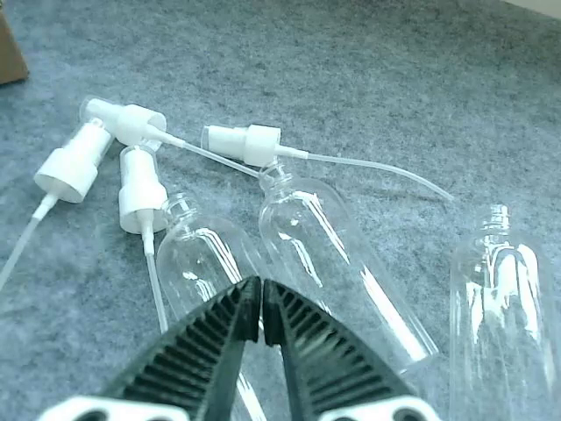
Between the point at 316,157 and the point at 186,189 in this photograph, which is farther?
the point at 316,157

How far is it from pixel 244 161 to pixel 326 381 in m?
0.150

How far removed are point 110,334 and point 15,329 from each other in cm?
3.7

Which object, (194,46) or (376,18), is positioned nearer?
(194,46)

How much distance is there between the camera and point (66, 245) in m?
0.183

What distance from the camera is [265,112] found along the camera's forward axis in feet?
0.811

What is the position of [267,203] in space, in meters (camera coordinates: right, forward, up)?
(-0.012, 0.208, 0.004)

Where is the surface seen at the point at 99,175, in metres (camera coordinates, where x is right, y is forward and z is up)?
(-0.099, 0.206, 0.018)

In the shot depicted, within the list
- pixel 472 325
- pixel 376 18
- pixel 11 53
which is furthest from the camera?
pixel 376 18

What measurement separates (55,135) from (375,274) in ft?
0.608

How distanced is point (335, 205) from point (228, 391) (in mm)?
136

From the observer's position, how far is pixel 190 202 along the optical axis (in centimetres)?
20.5

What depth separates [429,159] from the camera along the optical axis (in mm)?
247

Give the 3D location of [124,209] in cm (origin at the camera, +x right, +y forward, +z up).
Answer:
(-7.5, 17.9, 0.1)

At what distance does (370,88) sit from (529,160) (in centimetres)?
11.5

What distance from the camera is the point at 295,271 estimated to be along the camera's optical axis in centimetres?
19.3

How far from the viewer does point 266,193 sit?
0.694 feet

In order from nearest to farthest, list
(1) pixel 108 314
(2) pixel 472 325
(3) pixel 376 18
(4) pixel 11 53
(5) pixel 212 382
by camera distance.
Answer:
(5) pixel 212 382 → (1) pixel 108 314 → (2) pixel 472 325 → (4) pixel 11 53 → (3) pixel 376 18

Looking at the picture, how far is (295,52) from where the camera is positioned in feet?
0.930

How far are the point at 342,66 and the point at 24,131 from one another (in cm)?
20.2

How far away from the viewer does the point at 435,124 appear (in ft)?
0.868

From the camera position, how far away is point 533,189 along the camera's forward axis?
9.69 inches

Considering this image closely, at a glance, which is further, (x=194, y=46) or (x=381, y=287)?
(x=194, y=46)
